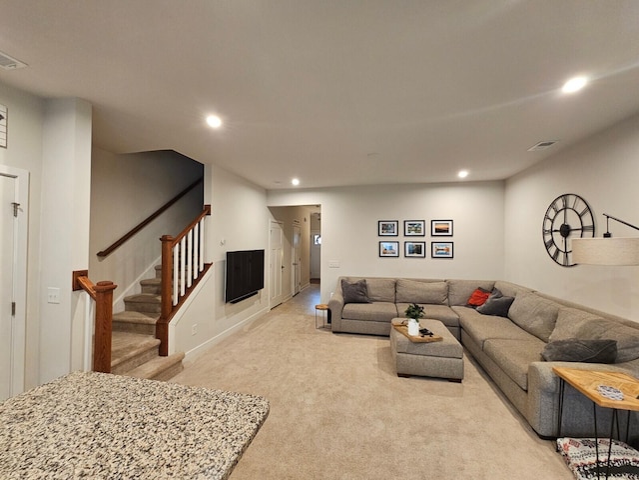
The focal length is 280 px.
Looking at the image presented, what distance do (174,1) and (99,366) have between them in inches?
104

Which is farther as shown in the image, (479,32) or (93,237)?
(93,237)

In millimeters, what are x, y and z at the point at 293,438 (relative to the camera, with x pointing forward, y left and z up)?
(2125, 204, -1527)

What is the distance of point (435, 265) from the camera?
17.2 feet

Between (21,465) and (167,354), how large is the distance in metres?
2.80

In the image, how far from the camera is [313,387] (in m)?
2.87

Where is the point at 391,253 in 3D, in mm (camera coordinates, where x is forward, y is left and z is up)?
(5426, -1424, -265)

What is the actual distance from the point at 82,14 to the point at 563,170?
4.63 meters

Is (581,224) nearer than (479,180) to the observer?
Yes

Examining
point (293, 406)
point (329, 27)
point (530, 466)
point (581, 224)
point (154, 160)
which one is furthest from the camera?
point (154, 160)

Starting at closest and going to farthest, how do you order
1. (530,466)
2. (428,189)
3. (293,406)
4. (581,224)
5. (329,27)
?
(329,27) → (530,466) → (293,406) → (581,224) → (428,189)

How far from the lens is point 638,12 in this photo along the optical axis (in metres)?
1.37

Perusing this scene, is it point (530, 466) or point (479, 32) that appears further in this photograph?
point (530, 466)

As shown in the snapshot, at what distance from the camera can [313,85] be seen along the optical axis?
2023 millimetres

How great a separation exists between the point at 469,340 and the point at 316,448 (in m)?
2.69

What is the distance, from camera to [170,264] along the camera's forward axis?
3281 mm

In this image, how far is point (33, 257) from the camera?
224 cm

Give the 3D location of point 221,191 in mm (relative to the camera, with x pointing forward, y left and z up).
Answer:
(4273, 1524, 750)

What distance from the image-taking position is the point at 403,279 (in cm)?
516

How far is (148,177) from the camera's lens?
425cm

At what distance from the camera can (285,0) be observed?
1329 millimetres

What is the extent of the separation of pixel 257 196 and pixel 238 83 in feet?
11.7

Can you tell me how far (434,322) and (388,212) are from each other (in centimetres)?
238
